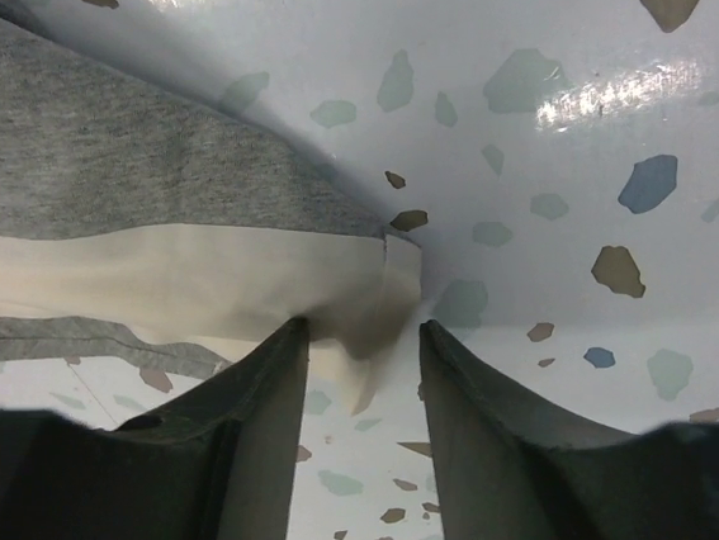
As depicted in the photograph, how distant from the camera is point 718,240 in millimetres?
126

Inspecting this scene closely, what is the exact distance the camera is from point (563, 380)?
0.159 meters

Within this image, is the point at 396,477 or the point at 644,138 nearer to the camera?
the point at 644,138

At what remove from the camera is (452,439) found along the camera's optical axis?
3.66 inches

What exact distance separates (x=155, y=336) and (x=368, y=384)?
0.070 metres

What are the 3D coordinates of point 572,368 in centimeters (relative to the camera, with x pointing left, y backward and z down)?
(-6.7, -15.5, 3.1)

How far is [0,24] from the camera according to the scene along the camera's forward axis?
0.323ft

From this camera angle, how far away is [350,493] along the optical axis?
0.210m

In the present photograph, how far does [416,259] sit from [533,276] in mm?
35

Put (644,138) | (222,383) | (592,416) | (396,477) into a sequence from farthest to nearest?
1. (396,477)
2. (592,416)
3. (644,138)
4. (222,383)

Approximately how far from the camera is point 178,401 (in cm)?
8.7

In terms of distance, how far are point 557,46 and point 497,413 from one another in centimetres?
8.1

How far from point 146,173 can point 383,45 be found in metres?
0.064

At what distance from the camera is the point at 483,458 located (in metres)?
0.071

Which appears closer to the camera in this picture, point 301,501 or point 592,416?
point 592,416

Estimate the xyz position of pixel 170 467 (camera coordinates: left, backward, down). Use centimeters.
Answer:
(1.8, -4.8, 1.9)

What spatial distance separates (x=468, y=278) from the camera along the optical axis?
0.144 metres

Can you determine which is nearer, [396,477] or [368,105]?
[368,105]

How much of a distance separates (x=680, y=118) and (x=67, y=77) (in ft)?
0.442

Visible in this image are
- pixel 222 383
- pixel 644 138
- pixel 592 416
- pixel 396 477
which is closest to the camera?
pixel 222 383

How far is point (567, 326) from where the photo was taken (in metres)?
0.147

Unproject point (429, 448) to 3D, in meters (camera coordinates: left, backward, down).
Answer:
(-0.026, -0.186, 0.067)

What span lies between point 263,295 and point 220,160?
0.123 feet
